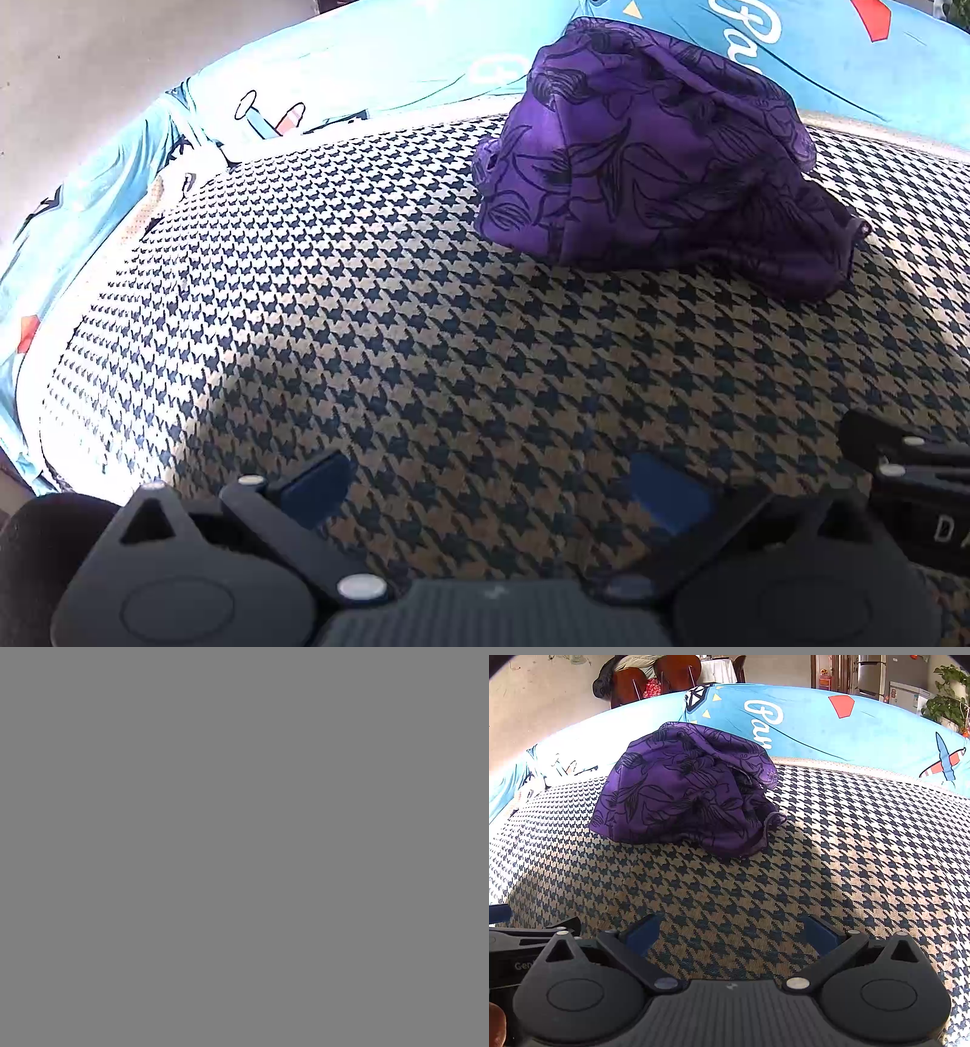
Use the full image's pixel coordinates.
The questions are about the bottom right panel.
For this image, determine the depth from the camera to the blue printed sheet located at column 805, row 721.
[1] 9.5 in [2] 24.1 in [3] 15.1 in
[3]
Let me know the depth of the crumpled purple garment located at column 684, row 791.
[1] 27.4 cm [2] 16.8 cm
[1]
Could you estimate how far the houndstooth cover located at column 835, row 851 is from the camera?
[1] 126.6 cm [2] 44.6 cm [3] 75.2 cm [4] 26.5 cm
[4]
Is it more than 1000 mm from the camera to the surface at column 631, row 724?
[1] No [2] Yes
[1]
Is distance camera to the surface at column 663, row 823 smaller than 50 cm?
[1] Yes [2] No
[1]
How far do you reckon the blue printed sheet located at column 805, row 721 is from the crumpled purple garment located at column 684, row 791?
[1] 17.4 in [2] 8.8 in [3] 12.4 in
[3]
